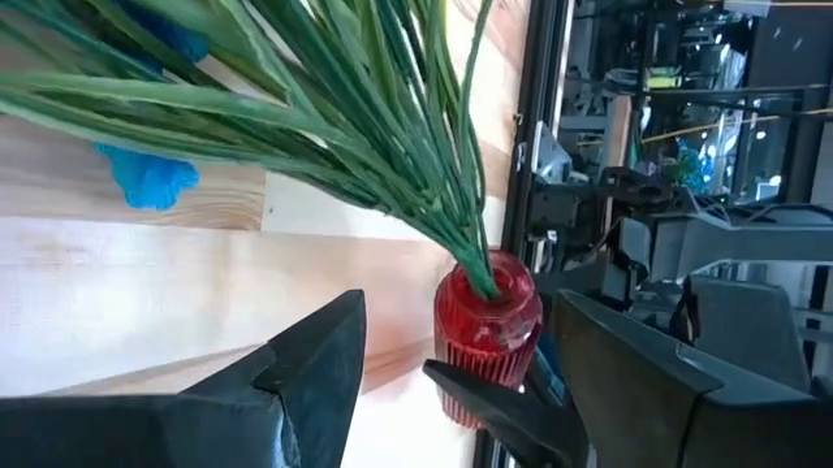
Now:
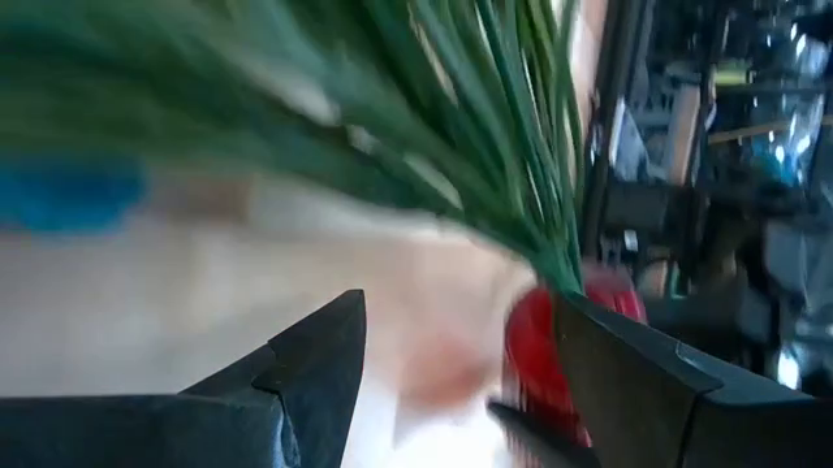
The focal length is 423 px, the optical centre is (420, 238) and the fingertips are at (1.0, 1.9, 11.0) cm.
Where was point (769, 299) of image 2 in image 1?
[626, 273]
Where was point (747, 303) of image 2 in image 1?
[609, 276]
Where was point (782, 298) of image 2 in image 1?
[633, 271]
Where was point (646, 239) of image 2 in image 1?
[563, 234]
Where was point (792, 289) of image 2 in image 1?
[638, 265]
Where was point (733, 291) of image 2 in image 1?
[602, 270]
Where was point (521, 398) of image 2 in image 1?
[449, 358]
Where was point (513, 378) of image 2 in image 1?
[443, 343]
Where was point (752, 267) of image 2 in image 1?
[616, 249]
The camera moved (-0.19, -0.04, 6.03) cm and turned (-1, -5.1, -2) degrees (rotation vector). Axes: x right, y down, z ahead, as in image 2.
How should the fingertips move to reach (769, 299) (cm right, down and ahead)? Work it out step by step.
Same point in image 1: (626, 273)
Lens distortion: small
Without the rotation = (626, 273) rotated by (1, 5.1, 2) degrees = (673, 275)
Parallax in x = 673 − 769 = -96 px
Pixels from centre = 673 − 420 = 253 px
Depth = (focal length × move right − pixels from centre × move ahead) ÷ parallax = (423 × (-0.19) − 253 × 6.03) ÷ (-96) = (-80.37 − 1525.59) ÷ (-96) = -1605.96 ÷ (-96) = 16.7 cm
Right of the camera ≈ 14.0 cm
Down from the camera ≈ 2.5 cm
From the fingertips = (right, down, depth) − fingertips = (14.0, 2.5, 16.7) − (1.0, 1.9, 11.0) = (13.0, 0.6, 5.7) cm
If I closed now, would that point be between the fingertips? no
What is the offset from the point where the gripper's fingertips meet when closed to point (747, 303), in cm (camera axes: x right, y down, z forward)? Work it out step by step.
Same point in image 1: (609, 276)
Lens distortion: small
Without the rotation = (609, 276) rotated by (1, 5.1, 2) degrees = (654, 278)
Parallax in x = 654 − 747 = -93 px
Pixels from centre = 654 − 420 = 234 px
Depth = (focal length × move right − pixels from centre × move ahead) ÷ parallax = (423 × (-0.19) − 234 × 6.03) ÷ (-93) = (-80.37 − 1411.02) ÷ (-93) = -1491.39 ÷ (-93) = 16.0 cm
Right of the camera ≈ 12.6 cm
Down from the camera ≈ 2.5 cm
From the fingertips = (right, down, depth) − fingertips = (12.6, 2.5, 16.0) − (1.0, 1.9, 11.0) = (11.6, 0.6, 5.0) cm
If I closed now, would that point be between the fingertips? no
